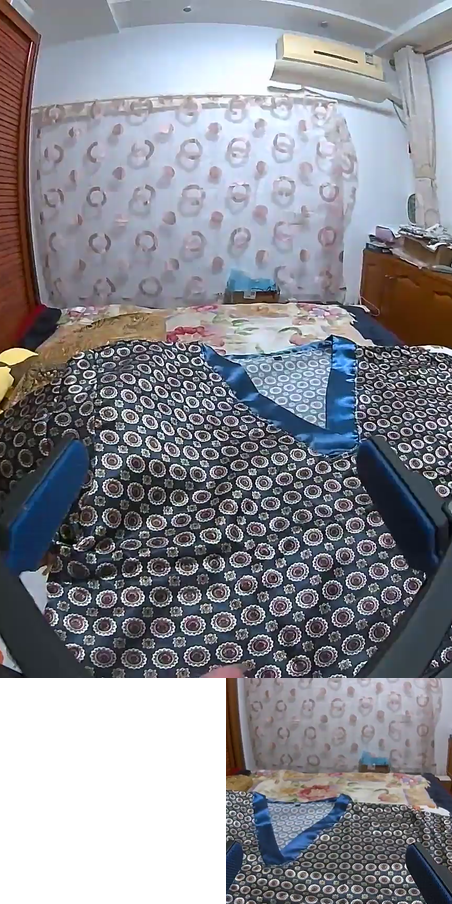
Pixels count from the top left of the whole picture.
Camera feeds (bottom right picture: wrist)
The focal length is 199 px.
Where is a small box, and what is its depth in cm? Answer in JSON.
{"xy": [374, 765], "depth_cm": 197.4}
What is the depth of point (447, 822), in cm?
35.5
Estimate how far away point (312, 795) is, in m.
1.234
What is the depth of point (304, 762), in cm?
226.7
